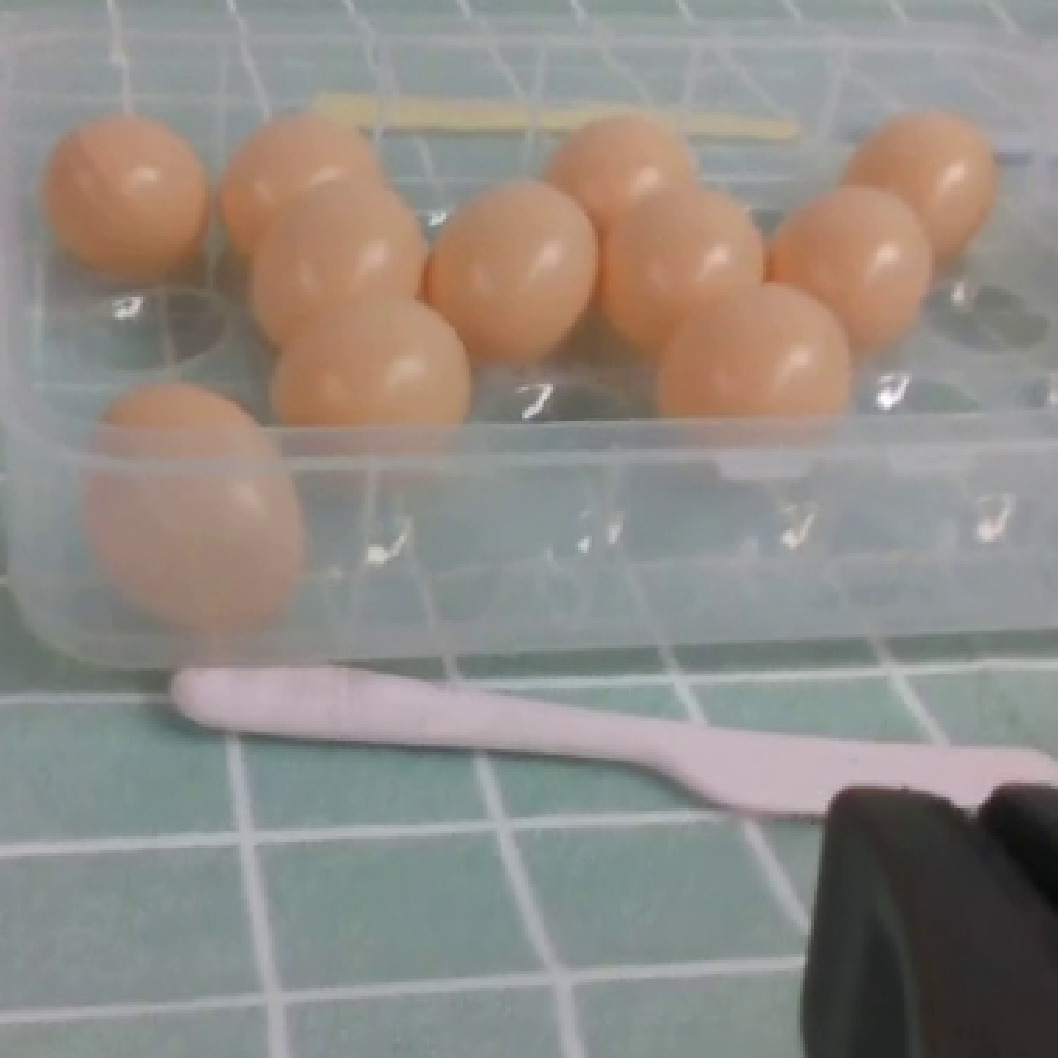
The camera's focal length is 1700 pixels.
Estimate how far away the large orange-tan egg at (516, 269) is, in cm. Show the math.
True size ≈ 4.2 cm
Edge pixels: (466, 206), (569, 336)
Size in pixels = sqrt((569 - 466)^2 + (336 - 206)^2) = 166 px
Distance = focal length * true size / size in pixels = 1700 * 4.2 / 166 = 43.0 cm
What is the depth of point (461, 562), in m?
0.328
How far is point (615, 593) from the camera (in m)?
0.340
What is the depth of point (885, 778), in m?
0.332
